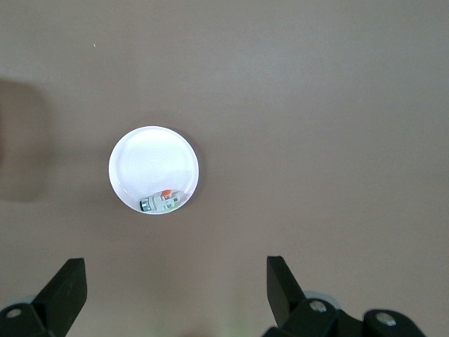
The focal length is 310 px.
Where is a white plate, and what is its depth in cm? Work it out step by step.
Location: (151, 161)
Edge pixels: (109, 170), (197, 170)
Apparent size = 197 - 109 = 88 px
Real size ≈ 18.2 cm
Distance from the camera = focal length × real size / apparent size = 310 × 18.2 / 88 = 64.1 cm
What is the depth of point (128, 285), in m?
0.69
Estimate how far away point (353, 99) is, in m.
0.60
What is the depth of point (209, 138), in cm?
62.8
